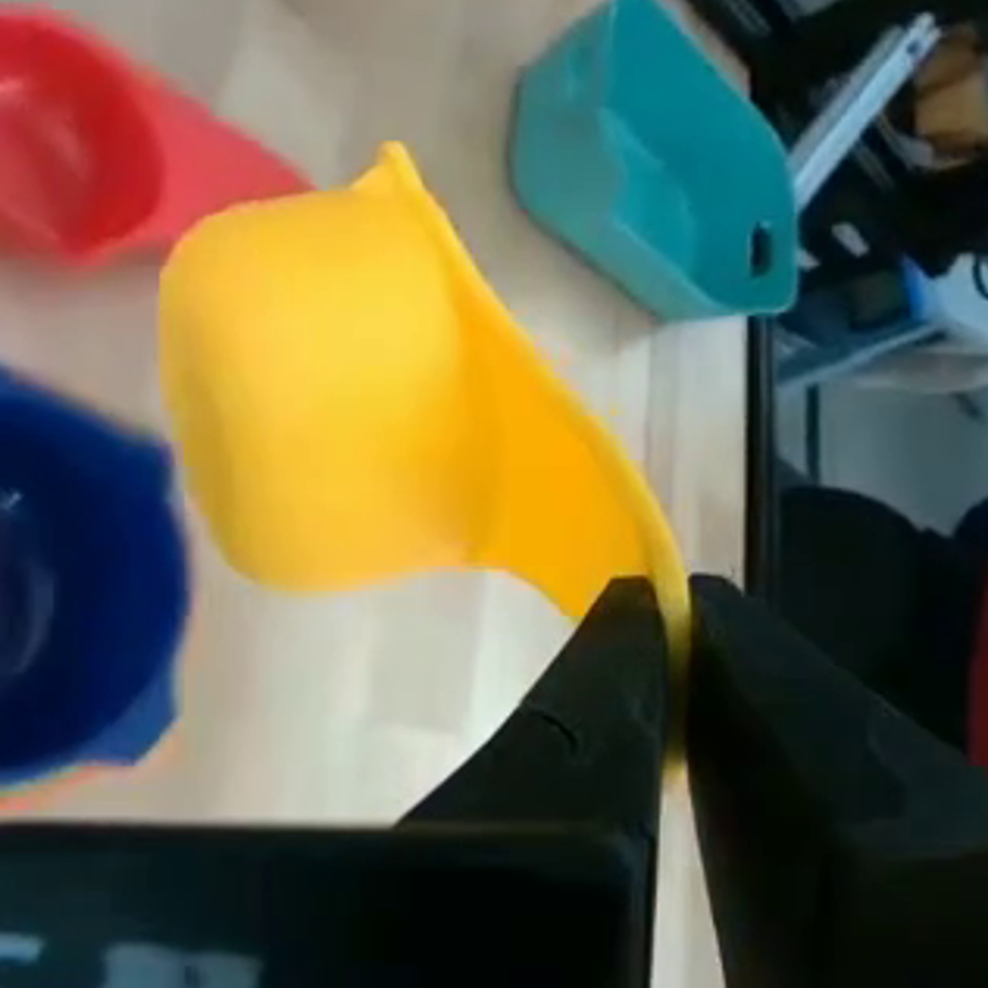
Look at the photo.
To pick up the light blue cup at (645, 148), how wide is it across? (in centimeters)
The light blue cup at (645, 148): about 16.4 centimeters.
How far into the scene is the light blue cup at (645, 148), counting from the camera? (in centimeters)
Looks like 51.6 centimeters.
